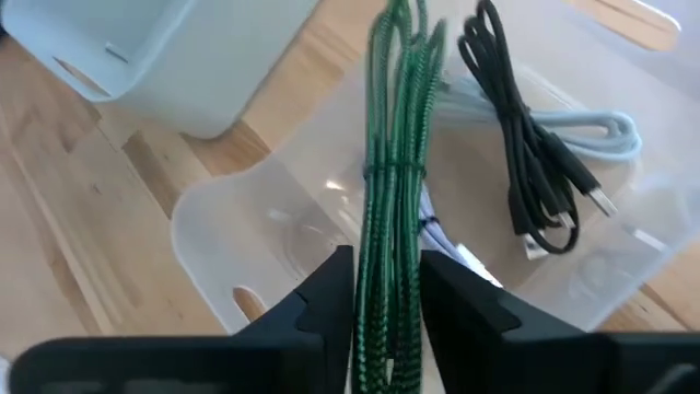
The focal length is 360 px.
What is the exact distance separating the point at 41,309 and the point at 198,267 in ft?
0.47

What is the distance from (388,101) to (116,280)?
24.5cm

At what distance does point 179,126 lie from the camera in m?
0.22

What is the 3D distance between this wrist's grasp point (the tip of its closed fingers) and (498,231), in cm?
10.2

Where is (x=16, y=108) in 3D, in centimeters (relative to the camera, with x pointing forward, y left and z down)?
(32.6, 31.7, -8.5)

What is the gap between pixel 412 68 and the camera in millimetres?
121

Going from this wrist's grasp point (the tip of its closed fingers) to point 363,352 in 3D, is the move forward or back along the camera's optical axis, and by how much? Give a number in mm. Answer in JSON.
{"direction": "back", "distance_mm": 23}

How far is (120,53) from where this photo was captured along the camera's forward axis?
27.7 centimetres

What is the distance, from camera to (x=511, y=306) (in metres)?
0.07

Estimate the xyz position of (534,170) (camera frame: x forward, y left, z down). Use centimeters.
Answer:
(16.1, -8.1, -1.4)

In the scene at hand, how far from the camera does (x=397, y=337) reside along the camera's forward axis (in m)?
0.09

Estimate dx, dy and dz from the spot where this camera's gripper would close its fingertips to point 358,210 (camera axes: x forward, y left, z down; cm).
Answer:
(10.2, 1.0, -1.2)

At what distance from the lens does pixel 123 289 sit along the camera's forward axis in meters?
0.25

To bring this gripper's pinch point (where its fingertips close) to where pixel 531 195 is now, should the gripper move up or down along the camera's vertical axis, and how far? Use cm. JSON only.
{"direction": "up", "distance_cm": 2.1}

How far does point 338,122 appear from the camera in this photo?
22.8 cm

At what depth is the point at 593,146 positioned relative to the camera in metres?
0.17

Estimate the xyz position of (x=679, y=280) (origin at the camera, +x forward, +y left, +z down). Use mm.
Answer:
(162, -148, 37)

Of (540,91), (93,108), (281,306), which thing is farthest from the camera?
(93,108)

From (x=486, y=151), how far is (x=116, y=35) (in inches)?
11.27

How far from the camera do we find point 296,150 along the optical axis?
233 mm

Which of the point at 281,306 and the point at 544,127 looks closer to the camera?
the point at 281,306

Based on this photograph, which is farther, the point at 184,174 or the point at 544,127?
the point at 184,174

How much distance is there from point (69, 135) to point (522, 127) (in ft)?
1.15

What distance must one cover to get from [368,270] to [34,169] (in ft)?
1.16

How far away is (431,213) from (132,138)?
0.787 ft

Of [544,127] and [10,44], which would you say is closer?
[544,127]

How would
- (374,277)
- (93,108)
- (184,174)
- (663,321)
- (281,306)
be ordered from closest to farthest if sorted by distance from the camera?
(281,306), (374,277), (663,321), (184,174), (93,108)
